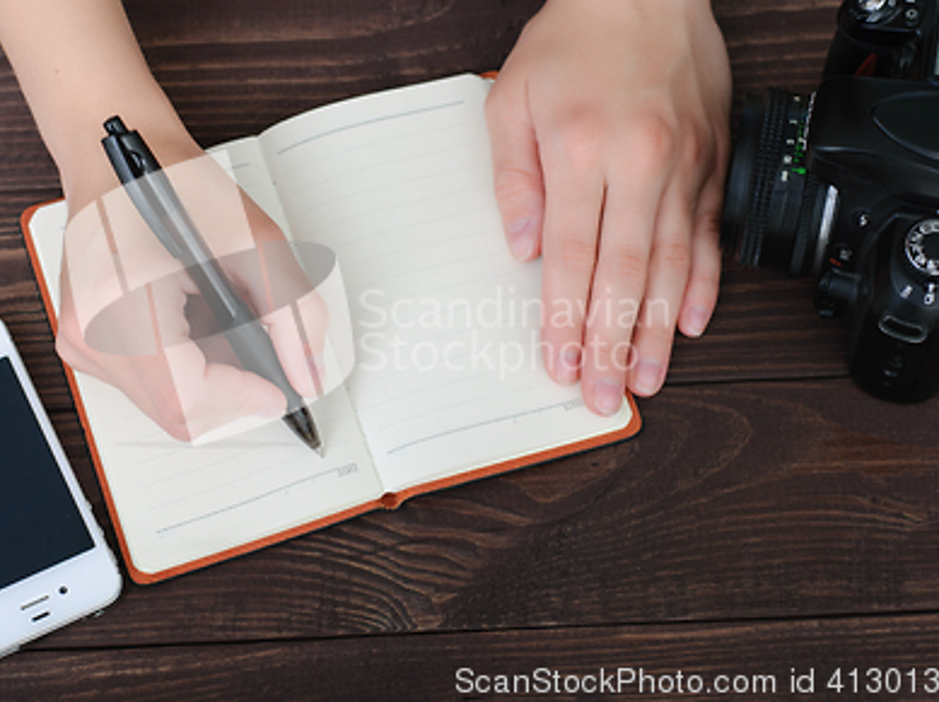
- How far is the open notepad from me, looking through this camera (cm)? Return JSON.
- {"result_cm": 39.4}
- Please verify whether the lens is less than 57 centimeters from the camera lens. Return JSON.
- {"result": true}
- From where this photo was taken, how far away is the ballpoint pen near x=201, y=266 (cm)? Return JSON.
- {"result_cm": 34.1}
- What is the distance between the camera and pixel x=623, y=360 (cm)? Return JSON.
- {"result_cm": 38.9}
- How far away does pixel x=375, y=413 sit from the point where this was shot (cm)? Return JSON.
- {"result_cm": 38.5}
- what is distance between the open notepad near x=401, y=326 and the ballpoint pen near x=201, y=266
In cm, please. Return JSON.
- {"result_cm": 8.7}
